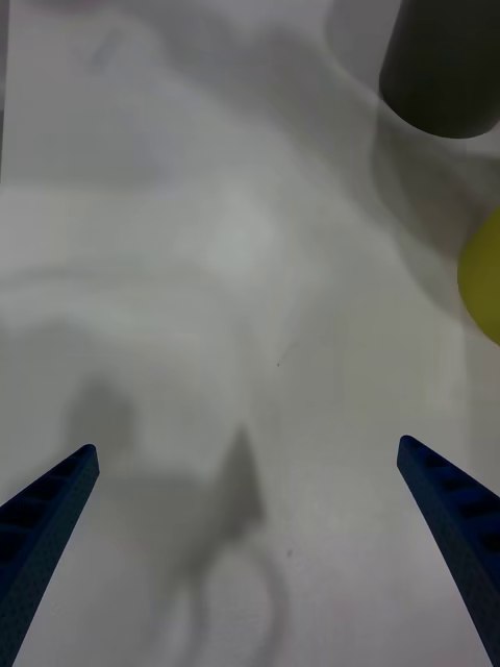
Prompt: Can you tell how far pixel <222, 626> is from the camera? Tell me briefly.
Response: Looking through the camera, pixel <222, 626> is about 27.0 cm away.

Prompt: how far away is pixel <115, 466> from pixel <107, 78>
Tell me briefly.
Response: The distance of pixel <107, 78> from pixel <115, 466> is about 41.5 cm.

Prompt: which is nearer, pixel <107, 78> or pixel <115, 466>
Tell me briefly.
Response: Out of pixel <107, 78> and pixel <115, 466>, closest to the camera is pixel <115, 466>.

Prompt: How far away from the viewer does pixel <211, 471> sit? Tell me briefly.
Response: Pixel <211, 471> sits 30.6 cm from the camera.

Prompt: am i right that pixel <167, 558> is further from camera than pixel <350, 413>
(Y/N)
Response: N

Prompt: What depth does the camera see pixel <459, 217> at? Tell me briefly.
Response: The range from the camera to pixel <459, 217> is 43.4 cm.

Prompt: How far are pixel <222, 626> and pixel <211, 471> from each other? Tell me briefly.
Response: In the real scene, pixel <222, 626> and pixel <211, 471> are separated by 10.0 cm, point to point.

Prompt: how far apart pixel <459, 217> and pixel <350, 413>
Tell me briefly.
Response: The direct distance between pixel <459, 217> and pixel <350, 413> works out to 25.7 cm.

